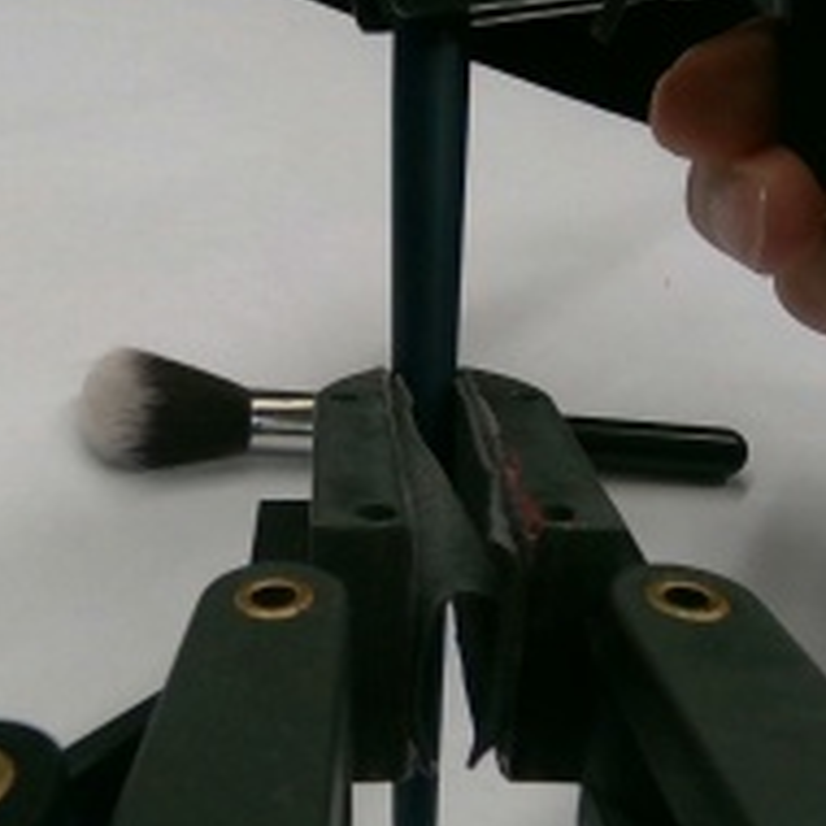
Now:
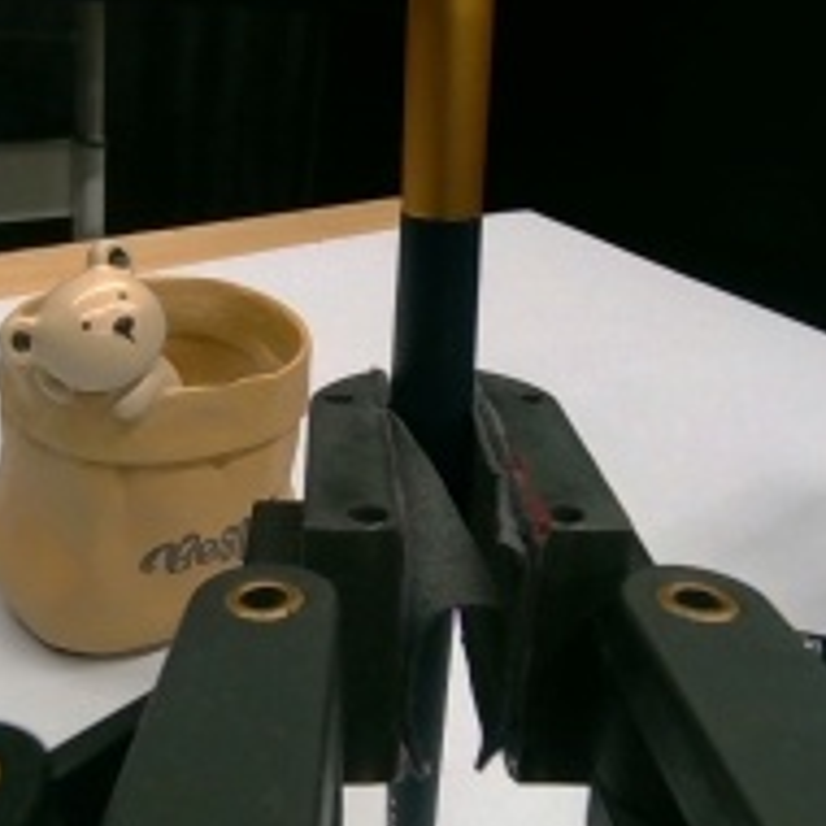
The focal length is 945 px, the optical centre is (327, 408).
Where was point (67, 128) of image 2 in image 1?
out of view
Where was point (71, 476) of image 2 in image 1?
out of view
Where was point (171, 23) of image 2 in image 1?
out of view
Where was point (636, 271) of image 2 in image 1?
[343, 28]
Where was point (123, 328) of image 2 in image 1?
out of view
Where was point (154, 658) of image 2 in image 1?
out of view
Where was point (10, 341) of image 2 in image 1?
out of view
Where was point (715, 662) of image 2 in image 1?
on the gripper
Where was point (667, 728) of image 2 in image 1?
on the gripper
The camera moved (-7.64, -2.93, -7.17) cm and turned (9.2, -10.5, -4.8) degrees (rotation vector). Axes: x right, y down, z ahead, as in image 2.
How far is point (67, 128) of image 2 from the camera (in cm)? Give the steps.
In image 1: out of view, so can't triangulate
Depth ~ 173.5 cm
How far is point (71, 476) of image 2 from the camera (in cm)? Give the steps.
In image 1: out of view, so can't triangulate
Depth ~ 21.8 cm
